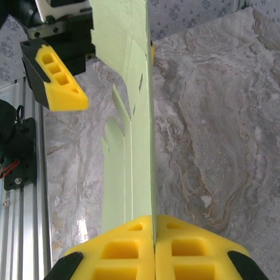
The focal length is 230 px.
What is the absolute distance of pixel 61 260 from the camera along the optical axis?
62 millimetres

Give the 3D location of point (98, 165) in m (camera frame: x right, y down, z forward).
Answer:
(-0.089, 0.054, 0.495)

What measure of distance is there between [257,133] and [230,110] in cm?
8.0

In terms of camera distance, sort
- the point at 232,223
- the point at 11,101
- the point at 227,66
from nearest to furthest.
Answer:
the point at 232,223, the point at 227,66, the point at 11,101

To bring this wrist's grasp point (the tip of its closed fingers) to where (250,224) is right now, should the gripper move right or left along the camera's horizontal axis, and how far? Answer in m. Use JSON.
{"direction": "right", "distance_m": 0.175}

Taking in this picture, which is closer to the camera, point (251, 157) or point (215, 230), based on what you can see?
point (215, 230)

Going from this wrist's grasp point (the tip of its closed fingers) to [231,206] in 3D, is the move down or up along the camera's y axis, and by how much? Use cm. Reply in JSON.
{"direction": "down", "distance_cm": 8.0}

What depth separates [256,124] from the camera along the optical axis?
0.46 meters

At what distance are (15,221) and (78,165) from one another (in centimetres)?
16.0

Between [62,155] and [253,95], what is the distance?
18.09 inches

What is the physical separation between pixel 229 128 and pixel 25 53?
0.40 metres

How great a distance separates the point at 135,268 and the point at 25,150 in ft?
1.79

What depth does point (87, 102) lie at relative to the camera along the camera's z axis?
0.21 m

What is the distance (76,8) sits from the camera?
0.801 ft

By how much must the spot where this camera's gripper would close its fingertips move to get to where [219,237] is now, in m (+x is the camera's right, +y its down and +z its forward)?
(0.019, -0.005, -0.023)

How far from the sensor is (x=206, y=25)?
70.2 cm

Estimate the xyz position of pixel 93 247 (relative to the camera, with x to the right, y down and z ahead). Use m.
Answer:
(-0.014, 0.032, 0.068)

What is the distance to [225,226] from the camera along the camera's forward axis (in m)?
0.37

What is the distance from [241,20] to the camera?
67.8 centimetres

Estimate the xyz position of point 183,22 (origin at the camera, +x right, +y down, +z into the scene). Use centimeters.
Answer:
(14.9, -40.1, 76.9)

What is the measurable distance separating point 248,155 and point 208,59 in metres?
0.31

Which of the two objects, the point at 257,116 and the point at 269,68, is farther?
the point at 269,68

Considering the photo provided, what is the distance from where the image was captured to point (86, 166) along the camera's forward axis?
0.50m

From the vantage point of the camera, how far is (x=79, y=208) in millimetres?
447

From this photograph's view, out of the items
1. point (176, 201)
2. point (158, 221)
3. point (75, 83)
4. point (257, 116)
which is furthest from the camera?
point (257, 116)

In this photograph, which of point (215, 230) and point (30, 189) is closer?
point (215, 230)

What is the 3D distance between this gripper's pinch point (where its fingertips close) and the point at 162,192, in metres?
0.34
